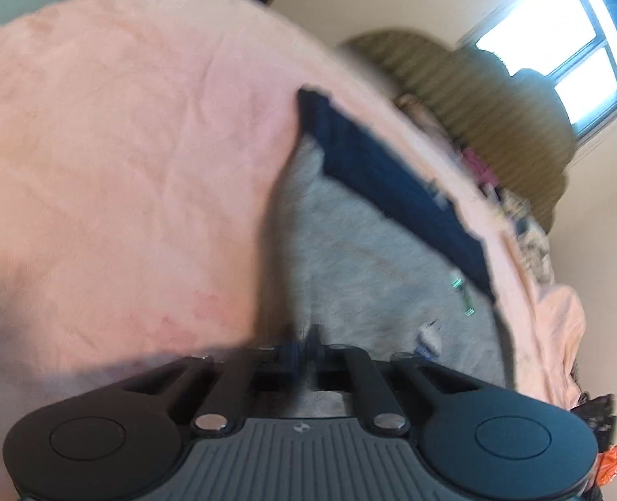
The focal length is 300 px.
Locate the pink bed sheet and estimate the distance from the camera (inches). (122,173), 4.9 inches
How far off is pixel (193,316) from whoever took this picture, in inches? 4.6
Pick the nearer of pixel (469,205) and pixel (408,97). pixel (469,205)
